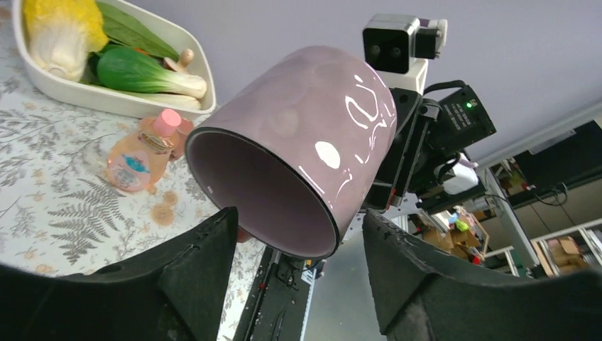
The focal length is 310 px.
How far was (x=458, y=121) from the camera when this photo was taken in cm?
29.3

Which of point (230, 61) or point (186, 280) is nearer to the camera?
point (186, 280)

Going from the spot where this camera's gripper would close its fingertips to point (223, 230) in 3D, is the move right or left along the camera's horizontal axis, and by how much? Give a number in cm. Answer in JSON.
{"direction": "left", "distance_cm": 2.9}

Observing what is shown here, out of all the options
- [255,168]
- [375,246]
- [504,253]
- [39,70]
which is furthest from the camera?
[504,253]

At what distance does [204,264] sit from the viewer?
9.9 cm

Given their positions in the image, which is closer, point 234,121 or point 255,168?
point 234,121

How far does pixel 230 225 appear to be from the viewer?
13.3 cm

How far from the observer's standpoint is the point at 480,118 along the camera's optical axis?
28.5cm

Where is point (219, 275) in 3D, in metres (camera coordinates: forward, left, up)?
(0.117, 0.032, -0.039)

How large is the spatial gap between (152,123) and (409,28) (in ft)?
1.250

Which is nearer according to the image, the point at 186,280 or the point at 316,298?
the point at 186,280

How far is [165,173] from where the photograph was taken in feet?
2.084

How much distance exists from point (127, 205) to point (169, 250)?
0.538 m

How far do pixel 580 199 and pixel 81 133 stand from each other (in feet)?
16.899

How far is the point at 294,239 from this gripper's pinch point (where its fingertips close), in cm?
3.0

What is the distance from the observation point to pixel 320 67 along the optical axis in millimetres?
148

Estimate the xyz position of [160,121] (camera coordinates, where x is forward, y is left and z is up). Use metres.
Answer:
(0.445, 0.207, 0.077)

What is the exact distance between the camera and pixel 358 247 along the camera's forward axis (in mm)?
993

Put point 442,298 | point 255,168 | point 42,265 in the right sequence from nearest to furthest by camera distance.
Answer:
point 442,298, point 255,168, point 42,265

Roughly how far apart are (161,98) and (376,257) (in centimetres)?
67.8

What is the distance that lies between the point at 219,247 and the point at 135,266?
4.3 cm

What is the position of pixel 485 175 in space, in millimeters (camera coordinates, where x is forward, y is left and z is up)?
(1013, -611, -4)

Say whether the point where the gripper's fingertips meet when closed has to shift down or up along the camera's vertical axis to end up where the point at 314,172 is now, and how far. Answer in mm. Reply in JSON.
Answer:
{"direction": "up", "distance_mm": 19}

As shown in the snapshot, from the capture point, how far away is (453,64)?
0.715 metres

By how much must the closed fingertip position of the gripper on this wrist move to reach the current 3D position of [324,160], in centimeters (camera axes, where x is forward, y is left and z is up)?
(-2.2, -1.1, 2.4)

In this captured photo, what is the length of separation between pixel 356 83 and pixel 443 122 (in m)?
0.187

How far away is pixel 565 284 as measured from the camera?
0.038 metres
